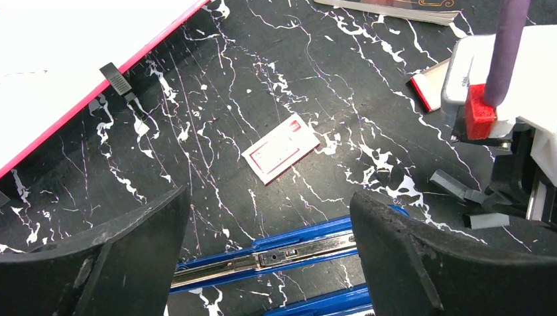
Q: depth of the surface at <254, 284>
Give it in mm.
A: The depth is 274mm.
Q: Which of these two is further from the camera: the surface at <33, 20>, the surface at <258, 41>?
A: The surface at <258, 41>, I'd say.
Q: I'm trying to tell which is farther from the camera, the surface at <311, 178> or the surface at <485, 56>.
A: Farther: the surface at <311, 178>
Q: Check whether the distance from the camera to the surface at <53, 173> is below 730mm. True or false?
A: true
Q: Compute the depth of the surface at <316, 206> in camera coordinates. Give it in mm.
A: The depth is 282mm.
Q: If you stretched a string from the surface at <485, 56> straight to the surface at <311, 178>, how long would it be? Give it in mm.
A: It comes to 176mm.
